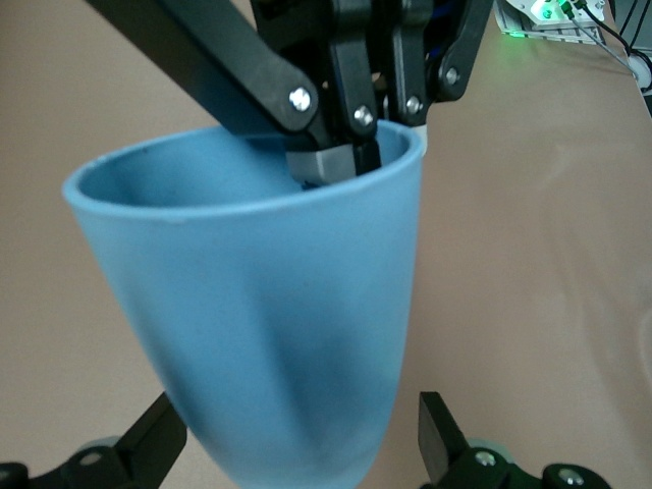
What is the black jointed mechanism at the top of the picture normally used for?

It is used for gripping and holding objects.

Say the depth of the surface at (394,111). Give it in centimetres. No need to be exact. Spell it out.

Eleven centimetres.

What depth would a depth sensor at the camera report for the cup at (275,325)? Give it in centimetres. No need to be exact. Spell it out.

Eight centimetres.

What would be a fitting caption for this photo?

A robot gripper holds a light blue cup by its rim above a plain brown surface.

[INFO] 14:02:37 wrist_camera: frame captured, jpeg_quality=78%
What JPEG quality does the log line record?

78%

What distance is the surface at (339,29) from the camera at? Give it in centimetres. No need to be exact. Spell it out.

Nine centimetres.

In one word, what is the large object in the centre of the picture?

Cup

